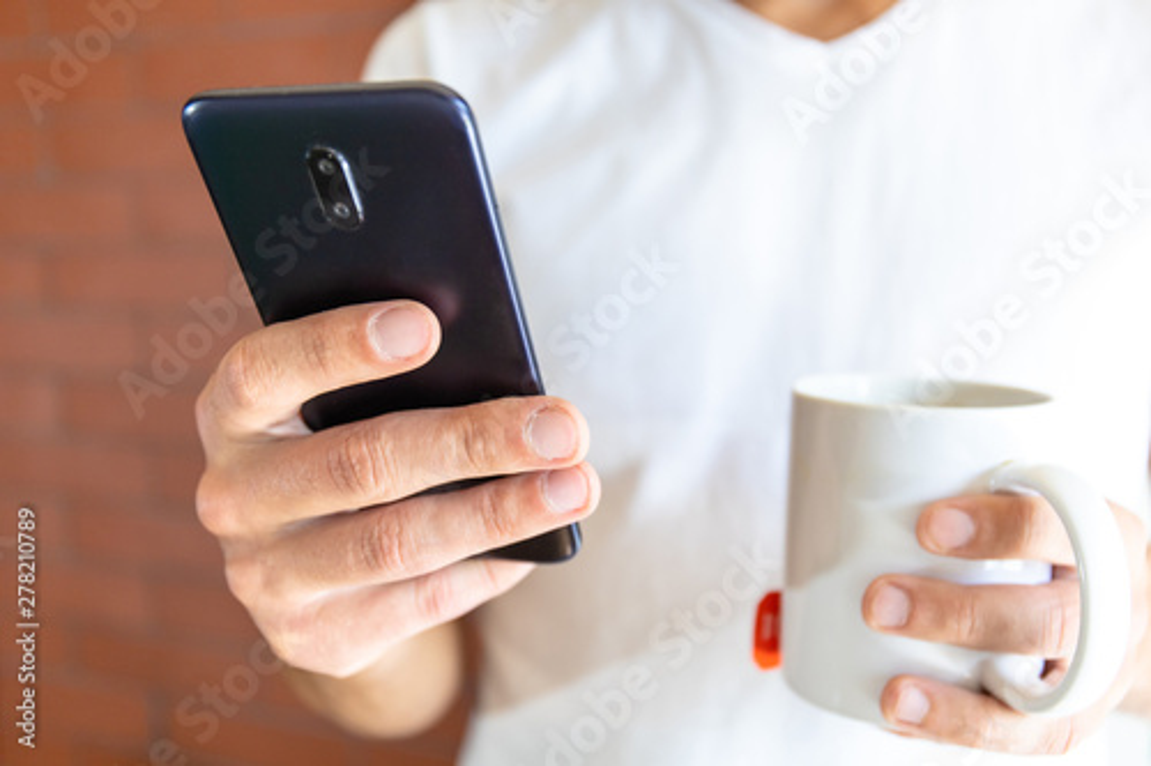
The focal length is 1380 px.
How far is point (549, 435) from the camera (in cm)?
35.8
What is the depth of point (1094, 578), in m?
0.332
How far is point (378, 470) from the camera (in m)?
0.373
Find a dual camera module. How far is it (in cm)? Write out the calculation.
Pixel: (334, 187)
Edge pixels: (318, 148), (353, 228)
Apparent span = √((353 - 318)² + (228 - 148)²) = 87 px
Real span ≈ 2.2 cm
Depth = focal length × real span / apparent span = 1380 × 2.2 / 87 = 34.9 cm
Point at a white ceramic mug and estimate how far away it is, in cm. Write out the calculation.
Pixel: (875, 537)
Edge pixels: (793, 426), (1110, 684)
Apparent span = √((1110 - 793)² + (684 - 426)²) = 409 px
Real span ≈ 11.0 cm
Depth = focal length × real span / apparent span = 1380 × 11.0 / 409 = 37.1 cm
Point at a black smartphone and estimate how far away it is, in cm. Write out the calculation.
Pixel: (374, 235)
Edge pixels: (258, 88), (576, 548)
Apparent span = √((576 - 258)² + (548 - 88)²) = 559 px
Real span ≈ 14.5 cm
Depth = focal length × real span / apparent span = 1380 × 14.5 / 559 = 35.8 cm
